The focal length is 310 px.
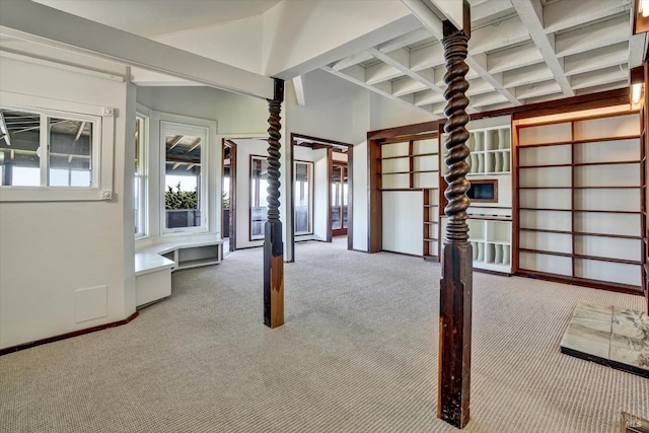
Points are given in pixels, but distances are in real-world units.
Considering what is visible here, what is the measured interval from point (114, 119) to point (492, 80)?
4100 millimetres

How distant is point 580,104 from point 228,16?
4694mm

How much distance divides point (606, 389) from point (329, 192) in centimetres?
703

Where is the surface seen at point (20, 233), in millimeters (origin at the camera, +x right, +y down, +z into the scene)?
(-2359, 134, 2396)

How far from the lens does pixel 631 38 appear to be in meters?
2.45

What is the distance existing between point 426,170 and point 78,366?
5824mm

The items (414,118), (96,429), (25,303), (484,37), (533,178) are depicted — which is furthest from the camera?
(414,118)

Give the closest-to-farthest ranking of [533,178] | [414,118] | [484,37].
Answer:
[484,37], [533,178], [414,118]

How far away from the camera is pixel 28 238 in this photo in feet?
7.97

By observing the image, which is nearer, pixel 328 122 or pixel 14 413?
pixel 14 413

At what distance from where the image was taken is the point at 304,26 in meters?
2.47

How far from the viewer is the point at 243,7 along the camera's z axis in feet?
8.87

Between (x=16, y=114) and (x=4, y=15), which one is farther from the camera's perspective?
(x=16, y=114)

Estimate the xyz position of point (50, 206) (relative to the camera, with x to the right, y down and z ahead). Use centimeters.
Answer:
(-224, -8, 251)

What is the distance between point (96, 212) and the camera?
2.73 m

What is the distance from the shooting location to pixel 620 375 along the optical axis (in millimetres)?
2105

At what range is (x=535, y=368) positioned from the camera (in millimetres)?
2189

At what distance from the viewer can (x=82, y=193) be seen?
2.65 meters

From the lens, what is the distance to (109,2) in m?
2.35

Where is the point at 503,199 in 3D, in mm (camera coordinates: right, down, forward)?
(2783, -268, 4797)

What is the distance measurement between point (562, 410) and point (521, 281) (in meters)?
3.20

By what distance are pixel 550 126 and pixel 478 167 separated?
113cm

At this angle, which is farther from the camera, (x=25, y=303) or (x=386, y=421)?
(x=25, y=303)
